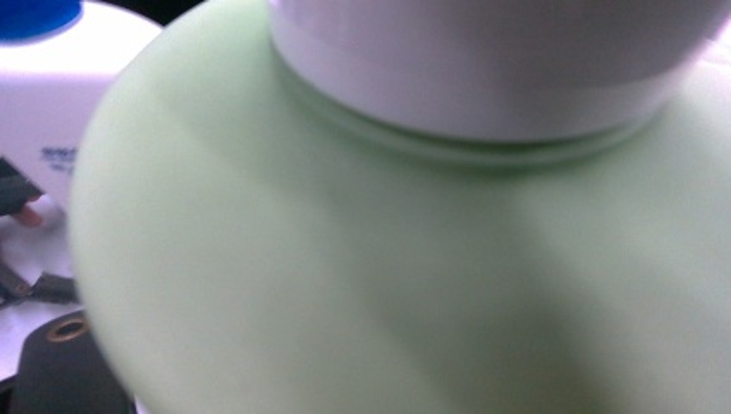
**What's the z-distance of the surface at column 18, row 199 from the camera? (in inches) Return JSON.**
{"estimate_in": 11.1}

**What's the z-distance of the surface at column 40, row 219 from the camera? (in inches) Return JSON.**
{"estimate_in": 12.3}

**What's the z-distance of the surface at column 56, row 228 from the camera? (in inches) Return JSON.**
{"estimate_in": 12.6}

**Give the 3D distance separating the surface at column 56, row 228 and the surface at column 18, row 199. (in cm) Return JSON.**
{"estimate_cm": 4.6}

